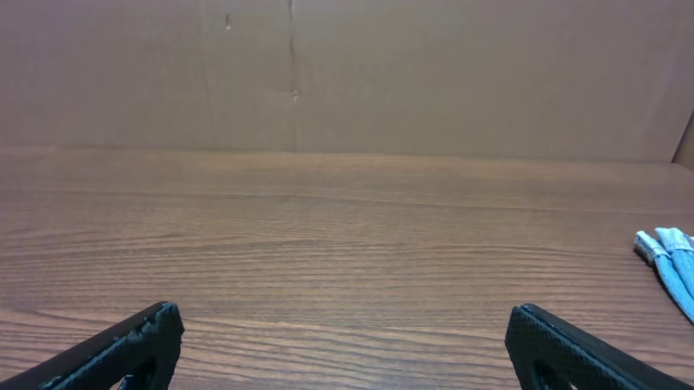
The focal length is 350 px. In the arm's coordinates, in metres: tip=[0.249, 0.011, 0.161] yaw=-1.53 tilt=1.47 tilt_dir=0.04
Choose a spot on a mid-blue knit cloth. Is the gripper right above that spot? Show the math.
Mid-blue knit cloth: at (668, 254)
Where the gripper would land: below the picture
Error right in the picture: about 0.345 m
Error up in the picture: about 0.223 m
Picture right, in the arm's axes = (cos(yaw), sin(yaw)) = (cos(-1.53), sin(-1.53)) = (0.041, -0.999)
Picture up, in the arm's axes = (-sin(yaw), cos(yaw)) = (0.999, 0.041)
Move = error right * picture right + error up * picture up = 0.345 * (0.041, -0.999) + 0.223 * (0.999, 0.041) = (0.237, -0.336) m
Goal = tip + move = (0.249, 0.011) + (0.237, -0.336) = (0.486, -0.325) m
Length of the move = sqrt(0.237^2 + (-0.336)^2) = 0.411 m
Lined up (within 0.02 m)? 0.411 >= 0.02, so no
